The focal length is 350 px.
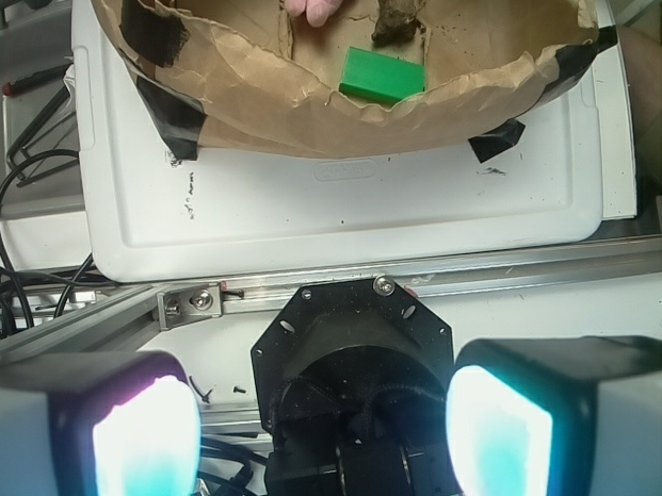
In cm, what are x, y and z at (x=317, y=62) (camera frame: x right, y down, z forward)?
(-1.0, -14.5, 27.1)

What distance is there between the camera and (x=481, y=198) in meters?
0.290

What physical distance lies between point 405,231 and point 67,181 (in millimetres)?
316

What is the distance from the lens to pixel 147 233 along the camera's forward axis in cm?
28.8

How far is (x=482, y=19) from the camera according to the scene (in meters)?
0.276

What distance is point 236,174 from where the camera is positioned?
11.28 inches

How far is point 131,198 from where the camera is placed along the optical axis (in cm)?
28.7

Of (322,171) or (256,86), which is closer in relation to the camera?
(256,86)

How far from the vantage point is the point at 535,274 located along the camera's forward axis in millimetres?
304

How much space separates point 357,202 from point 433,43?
0.140 metres

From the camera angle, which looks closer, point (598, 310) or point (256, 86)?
point (256, 86)

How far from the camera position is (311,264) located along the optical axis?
11.58 inches

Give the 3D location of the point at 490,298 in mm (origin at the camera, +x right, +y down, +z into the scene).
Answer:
(140, 44, 311)

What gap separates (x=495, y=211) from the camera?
291 mm

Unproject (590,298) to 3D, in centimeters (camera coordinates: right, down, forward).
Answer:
(23.3, 4.5, 31.2)

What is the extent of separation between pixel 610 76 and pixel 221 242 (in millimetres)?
364

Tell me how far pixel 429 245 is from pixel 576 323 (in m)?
0.158

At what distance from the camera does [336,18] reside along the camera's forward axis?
0.887ft

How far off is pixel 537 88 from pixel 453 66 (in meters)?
0.153

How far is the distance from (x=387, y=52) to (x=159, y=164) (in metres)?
0.206
